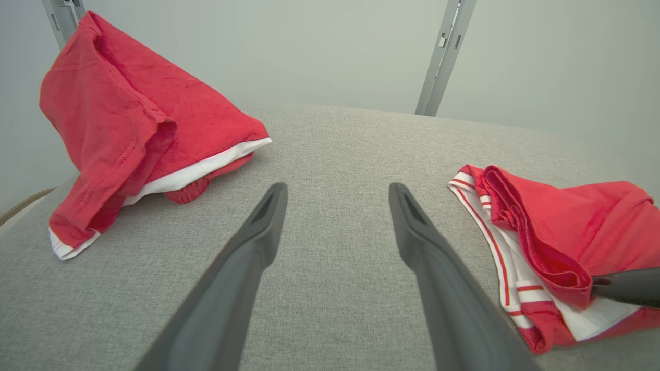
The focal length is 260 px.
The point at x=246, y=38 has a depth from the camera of 26.9 inches.
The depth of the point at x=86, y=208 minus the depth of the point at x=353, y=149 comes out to -6.5 inches.
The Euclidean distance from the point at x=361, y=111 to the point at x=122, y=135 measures 15.3 inches.
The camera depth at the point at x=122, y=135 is 7.6 inches.
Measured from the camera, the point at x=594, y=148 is 18.9 inches away.
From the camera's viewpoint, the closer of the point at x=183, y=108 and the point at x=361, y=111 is the point at x=183, y=108.
